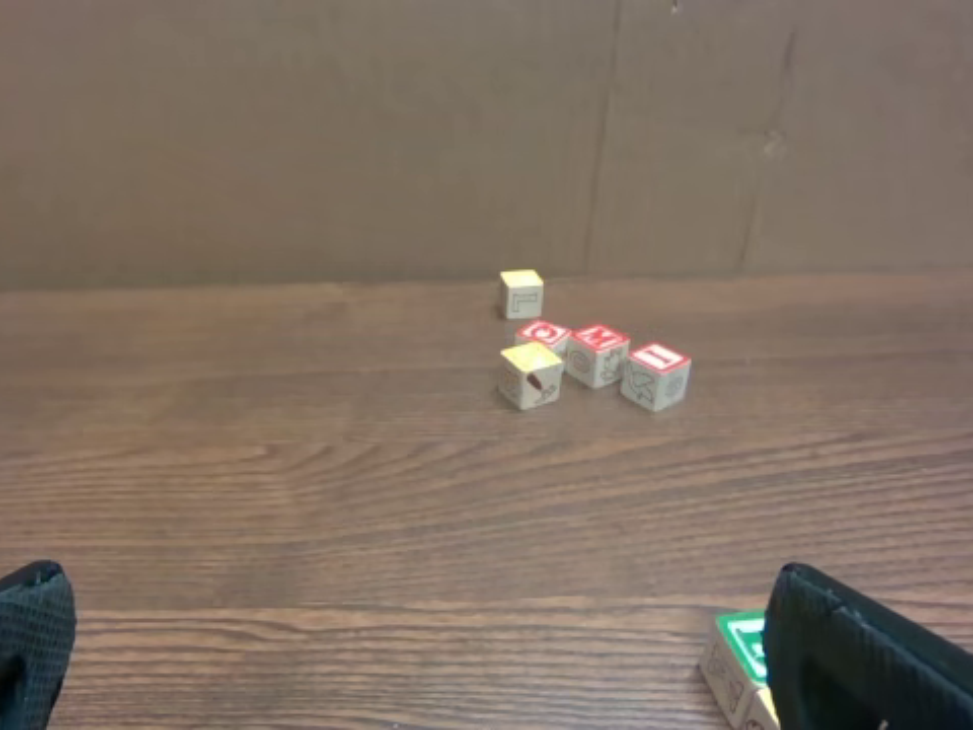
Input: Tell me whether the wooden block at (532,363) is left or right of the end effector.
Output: right
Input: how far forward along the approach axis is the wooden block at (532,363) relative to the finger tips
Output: roughly 0.309 meters
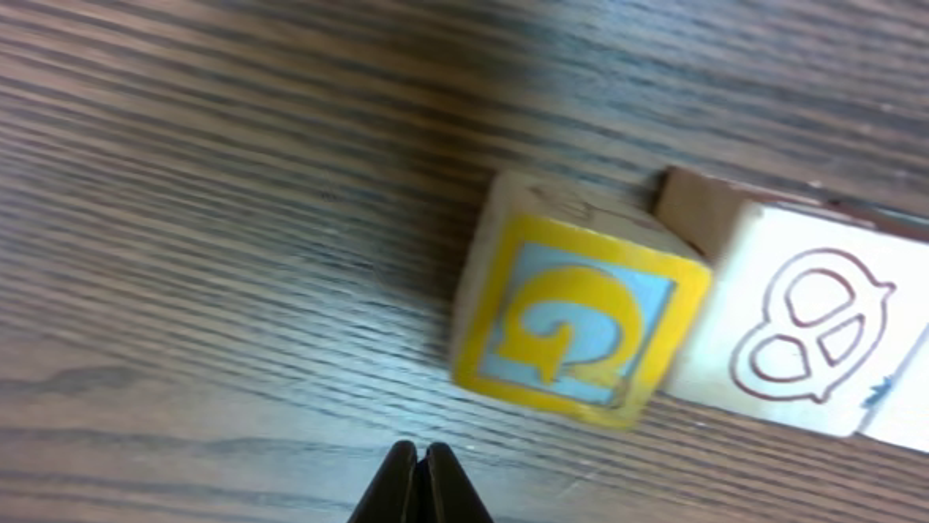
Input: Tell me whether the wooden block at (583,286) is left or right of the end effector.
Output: right
